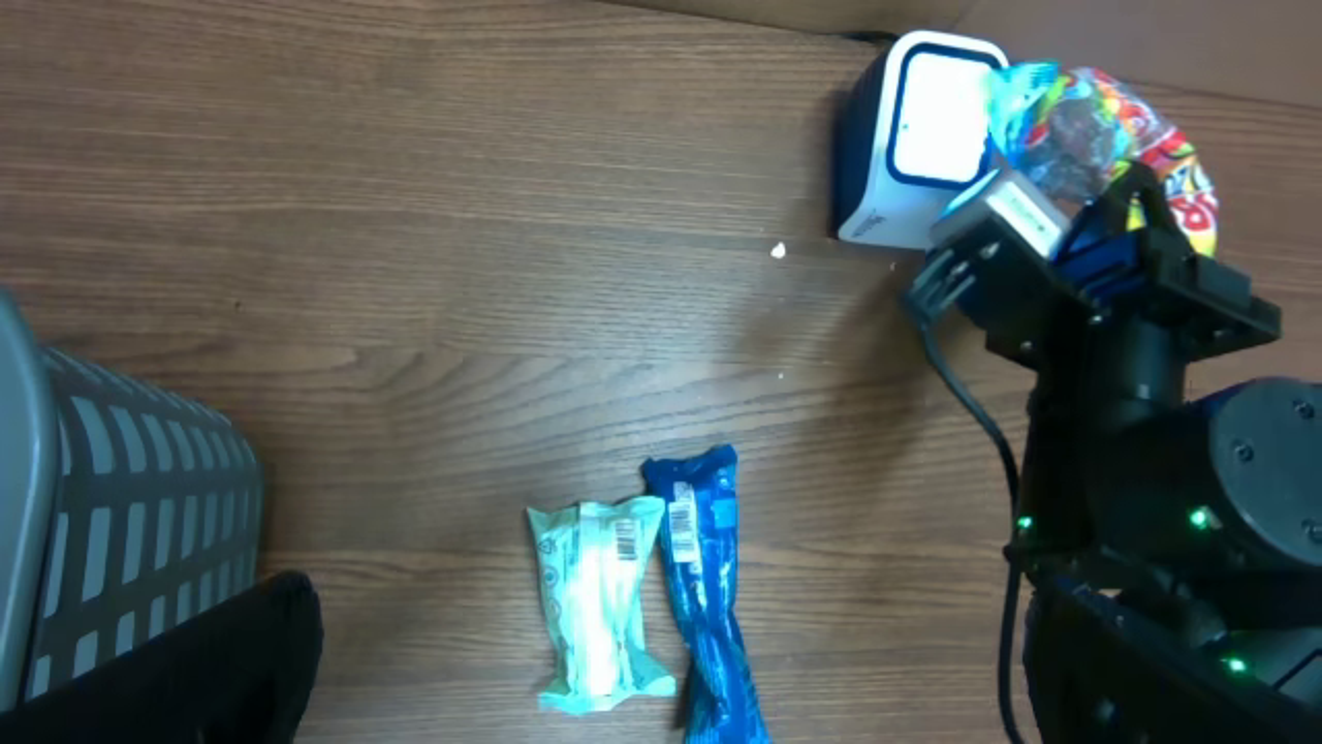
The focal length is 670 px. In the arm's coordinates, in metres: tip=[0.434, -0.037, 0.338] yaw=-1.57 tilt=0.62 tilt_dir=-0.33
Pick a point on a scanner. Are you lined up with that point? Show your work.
Scanner: at (920, 112)
Going straight down, the gripper lands at: (541, 491)
Gap right in the image: about 0.226 m
Gap up in the image: about 0.244 m
Image right, in the arm's axes = (cos(yaw), sin(yaw)) = (cos(-1.57), sin(-1.57)) = (0.001, -1.000)
Image up, in the arm's axes = (-sin(yaw), cos(yaw)) = (1.000, 0.001)
Move = gap right * image right + gap up * image up = 0.226 * (0.001, -1.000) + 0.244 * (1.000, 0.001) = (0.244, -0.226) m
Goal = tip + move = (0.434, -0.037) + (0.244, -0.226) = (0.678, -0.263) m
Distance to move = sqrt(0.244^2 + (-0.226)^2) = 0.333 m
Lined up (within 0.02 m)? 0.333 >= 0.02, so no
